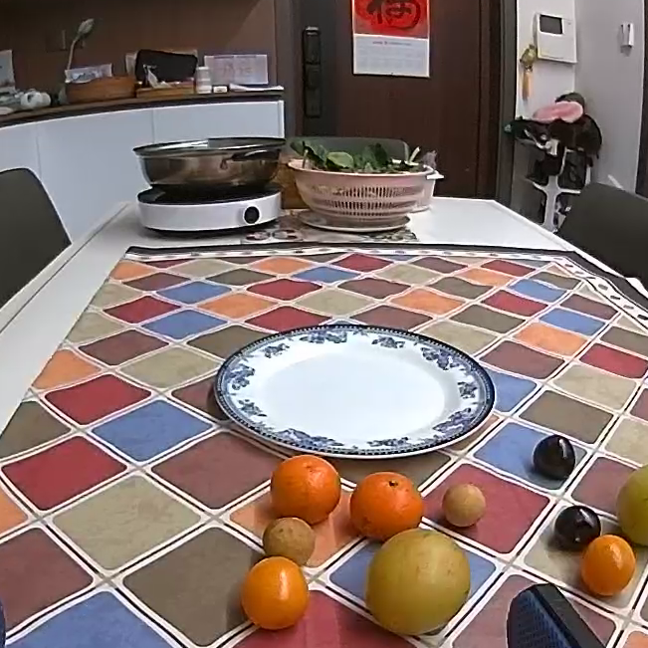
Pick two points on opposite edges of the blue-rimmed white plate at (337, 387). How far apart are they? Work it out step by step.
Physical size ≈ 21.8 cm
Edge pixels: (214, 390), (494, 390)
Size in the image = 494 - 214 = 280 px
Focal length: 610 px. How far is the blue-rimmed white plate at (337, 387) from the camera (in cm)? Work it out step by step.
Depth = focal length × physical size / size in the image = 610 × 21.8 / 280 = 47.5 cm
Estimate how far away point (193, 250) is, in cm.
89.5
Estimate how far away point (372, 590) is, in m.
0.264
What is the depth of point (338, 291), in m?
0.710
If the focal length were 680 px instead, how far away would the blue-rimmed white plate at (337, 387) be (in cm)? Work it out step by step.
Depth = focal length × physical size / size in the image = 680 × 21.8 / 280 = 52.9 cm
